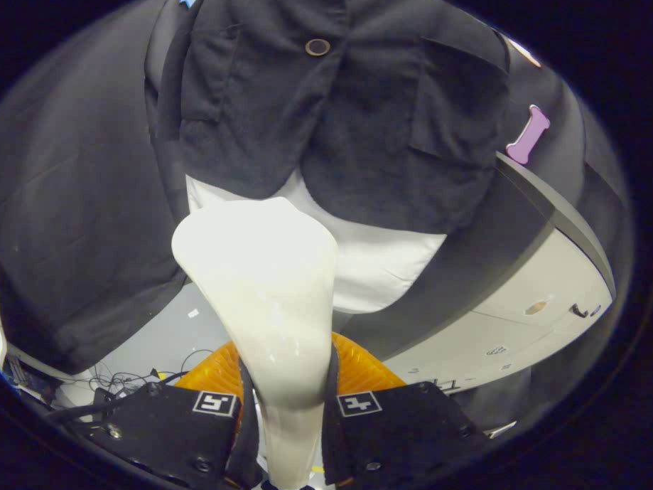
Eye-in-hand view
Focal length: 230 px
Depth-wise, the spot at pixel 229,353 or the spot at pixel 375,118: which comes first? the spot at pixel 229,353
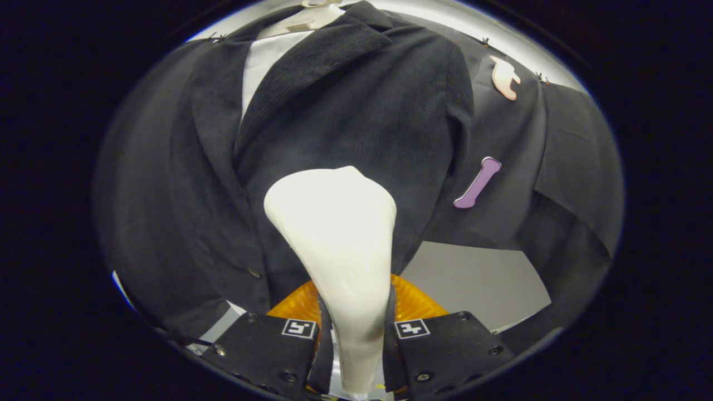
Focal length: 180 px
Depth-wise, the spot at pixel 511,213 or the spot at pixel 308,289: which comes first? the spot at pixel 308,289
